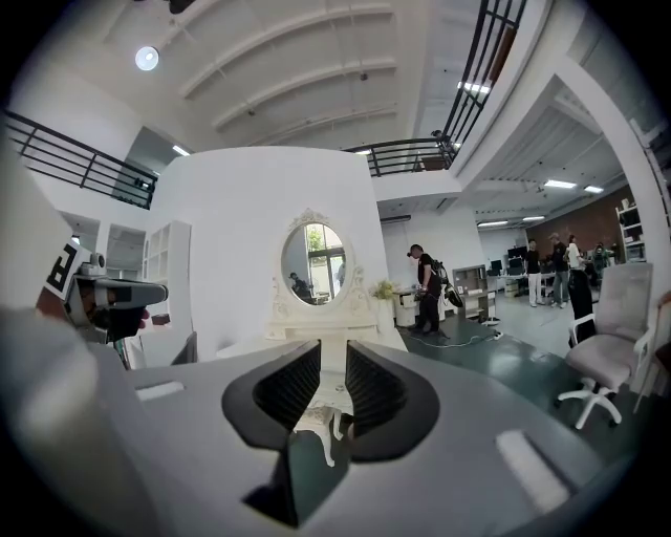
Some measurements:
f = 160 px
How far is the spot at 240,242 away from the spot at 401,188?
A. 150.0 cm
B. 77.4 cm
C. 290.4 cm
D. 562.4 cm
C.
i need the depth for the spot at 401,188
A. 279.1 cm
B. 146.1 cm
A.
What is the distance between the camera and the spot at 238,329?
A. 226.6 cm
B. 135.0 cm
B.
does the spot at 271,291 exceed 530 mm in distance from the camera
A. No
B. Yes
B.
